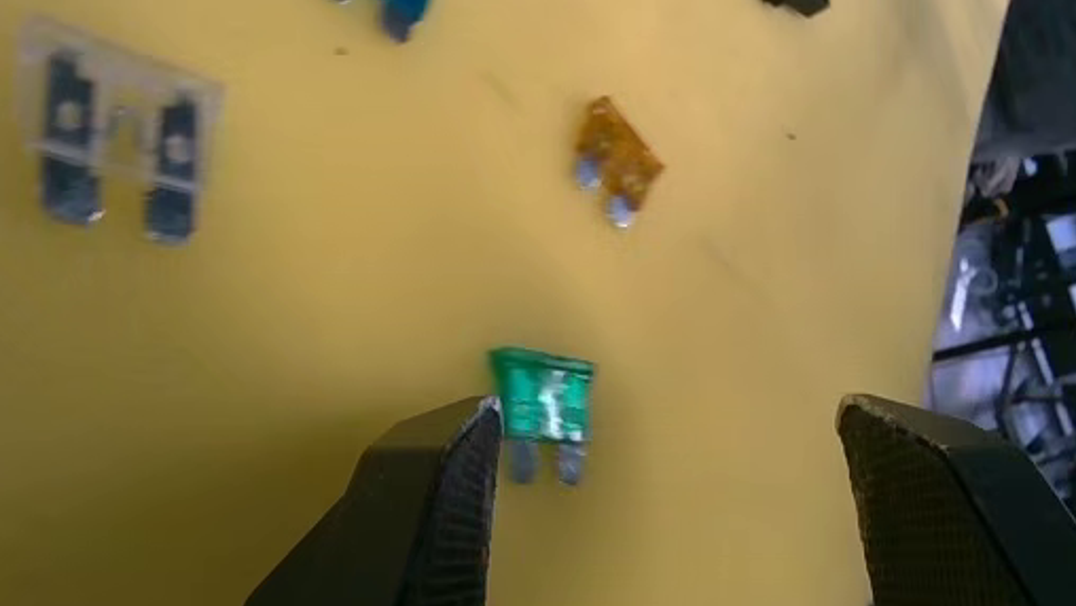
- distance the amber fuse near (617,157) and the green fuse near (541,397)
- 5.4 centimeters
- For a 4 centimeters opening, is the amber fuse near (617,157) narrow enough? True or false?
- true
- Tell me how far into the scene the amber fuse near (617,157) sits, measured from the camera.
- 15.3 centimeters
- Along the viewing direction, how far away is the green fuse near (541,397)?
- 12.3 centimeters
- How far into the scene is the yellow mat, counting from the camera?
- 8.6 centimeters
